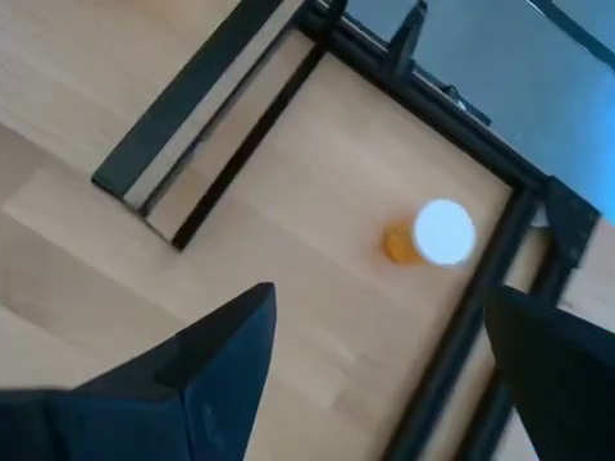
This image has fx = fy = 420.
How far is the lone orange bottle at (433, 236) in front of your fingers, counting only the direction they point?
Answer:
16.3 cm
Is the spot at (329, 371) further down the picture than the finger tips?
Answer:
yes
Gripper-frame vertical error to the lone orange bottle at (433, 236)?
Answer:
4.7 cm down
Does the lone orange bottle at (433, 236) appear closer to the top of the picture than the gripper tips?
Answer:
yes
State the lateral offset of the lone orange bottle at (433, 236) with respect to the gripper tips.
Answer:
5.3 cm to the right
